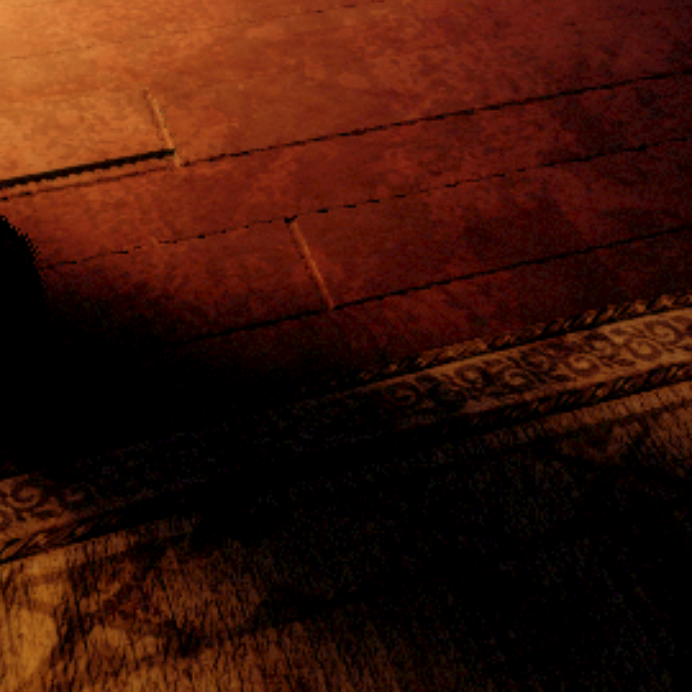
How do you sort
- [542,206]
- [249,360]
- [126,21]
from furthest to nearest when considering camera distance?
1. [126,21]
2. [542,206]
3. [249,360]

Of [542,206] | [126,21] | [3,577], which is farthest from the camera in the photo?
[126,21]

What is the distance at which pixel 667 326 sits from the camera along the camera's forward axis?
5.85ft

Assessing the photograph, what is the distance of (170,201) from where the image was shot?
1.80m

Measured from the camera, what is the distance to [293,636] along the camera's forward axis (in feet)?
4.14

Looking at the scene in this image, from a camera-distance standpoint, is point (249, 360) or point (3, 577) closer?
point (3, 577)

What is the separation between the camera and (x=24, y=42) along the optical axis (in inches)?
80.5

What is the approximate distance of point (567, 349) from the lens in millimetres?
1702

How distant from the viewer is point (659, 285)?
6.17ft

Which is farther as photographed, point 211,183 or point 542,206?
point 542,206

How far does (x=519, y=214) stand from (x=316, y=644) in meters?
1.10

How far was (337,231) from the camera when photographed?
5.98 feet

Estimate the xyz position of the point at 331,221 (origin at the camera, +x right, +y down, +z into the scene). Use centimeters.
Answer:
(-4, -28, 184)

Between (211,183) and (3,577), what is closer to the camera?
(3,577)

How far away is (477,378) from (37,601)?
2.91 feet

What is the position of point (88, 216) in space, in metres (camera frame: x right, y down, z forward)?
(-0.57, -0.29, 1.73)

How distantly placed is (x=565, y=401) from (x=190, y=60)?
126cm

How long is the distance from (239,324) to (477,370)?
0.46 meters

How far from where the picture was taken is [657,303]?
182cm

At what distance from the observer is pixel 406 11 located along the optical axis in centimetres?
236

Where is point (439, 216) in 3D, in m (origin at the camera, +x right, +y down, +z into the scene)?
(0.19, -0.29, 1.90)

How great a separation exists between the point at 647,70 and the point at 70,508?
1.89 metres

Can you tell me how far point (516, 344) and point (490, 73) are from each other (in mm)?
902
